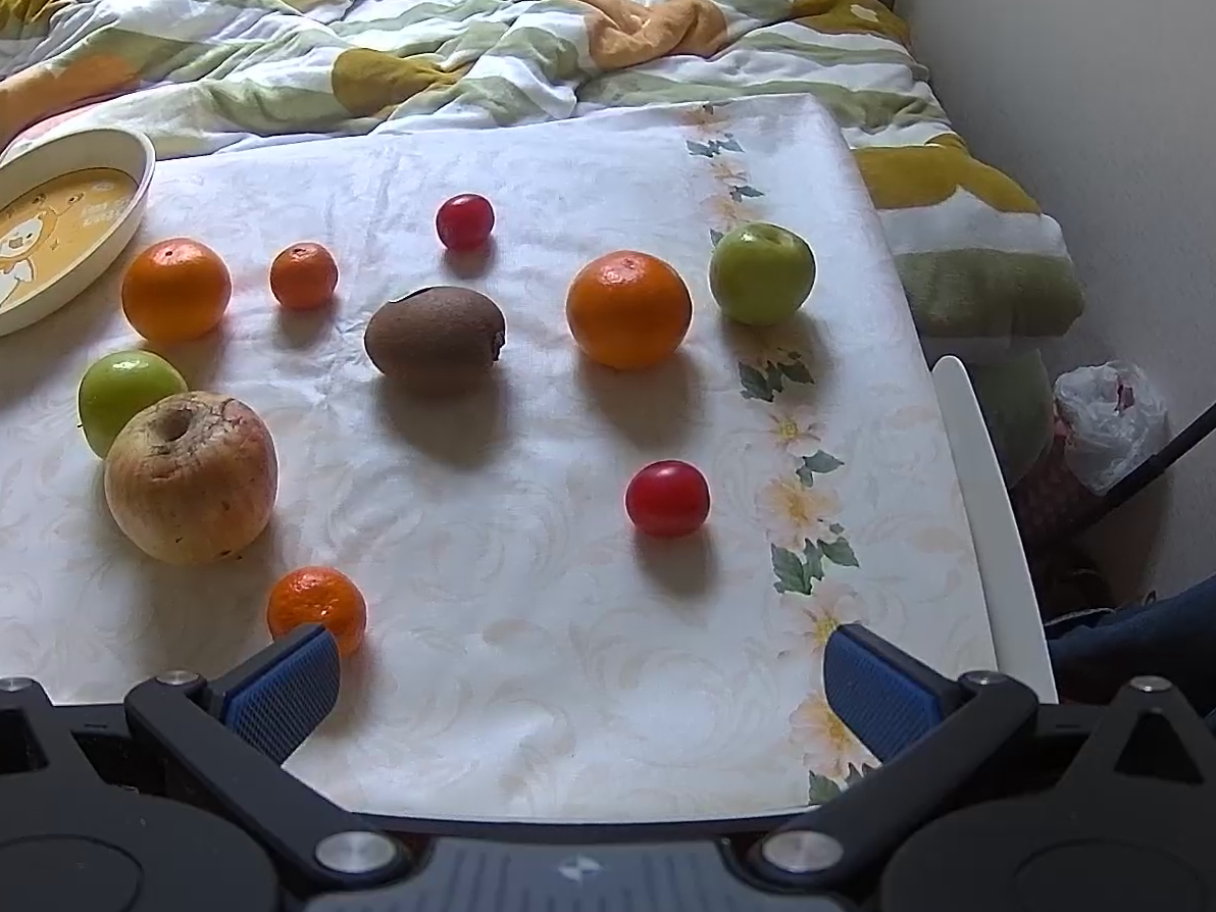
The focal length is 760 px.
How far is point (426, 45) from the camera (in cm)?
88.8
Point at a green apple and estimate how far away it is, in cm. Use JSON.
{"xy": [127, 397], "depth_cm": 28.5}
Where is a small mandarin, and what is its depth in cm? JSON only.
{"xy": [303, 275], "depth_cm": 35.3}
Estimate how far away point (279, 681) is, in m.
0.104
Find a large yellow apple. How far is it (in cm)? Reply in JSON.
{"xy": [190, 477], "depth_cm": 24.6}
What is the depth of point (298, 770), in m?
0.243
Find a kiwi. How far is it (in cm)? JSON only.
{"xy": [436, 337], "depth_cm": 31.3}
